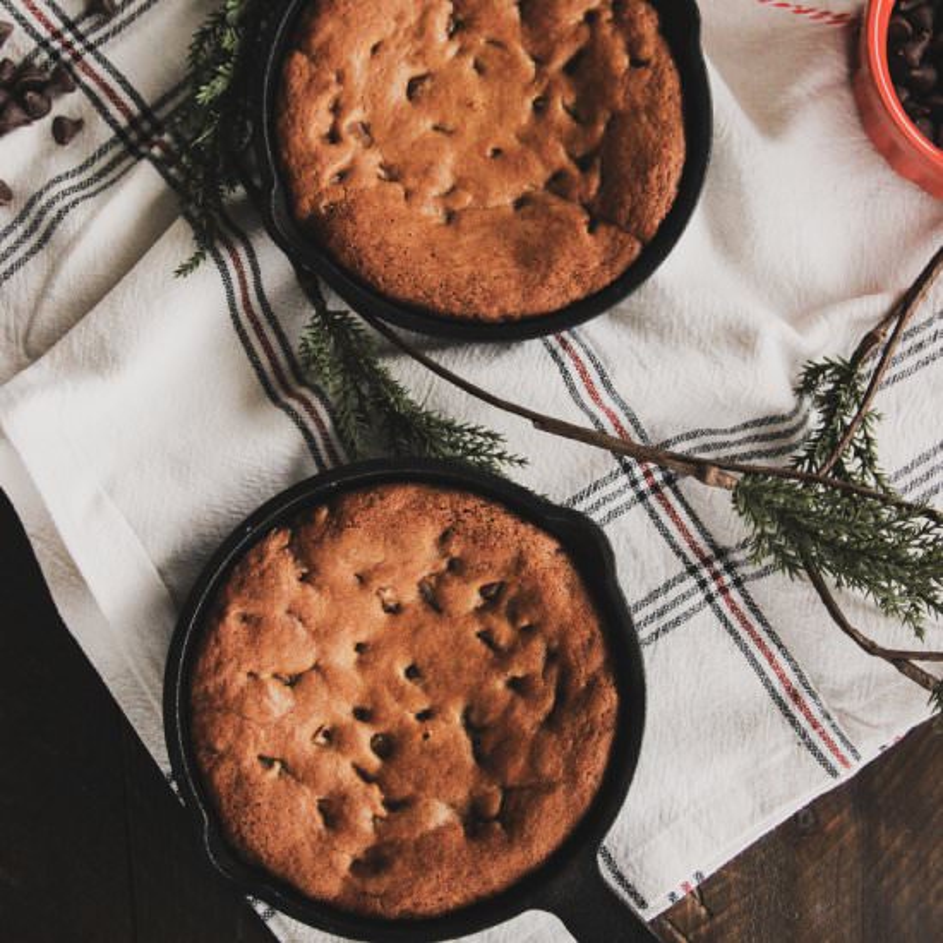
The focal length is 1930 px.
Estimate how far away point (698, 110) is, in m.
0.663
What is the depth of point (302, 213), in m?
0.659
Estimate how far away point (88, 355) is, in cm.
67.7
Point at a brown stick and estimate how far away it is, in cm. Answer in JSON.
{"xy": [559, 424], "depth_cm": 65.7}
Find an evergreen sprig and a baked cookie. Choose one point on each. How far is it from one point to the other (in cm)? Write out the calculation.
Evergreen sprig: at (384, 398), depth ≈ 66.9 cm
Baked cookie: at (403, 702), depth ≈ 65.1 cm
Difference in the image plane ≈ 10.3 cm
Depth difference = 66.9 - 65.1 = 1.8 cm
Straight-line distance = √(difference in the image plane² + depth difference²) = √(10.3² + 1.8²) = 10.5 cm
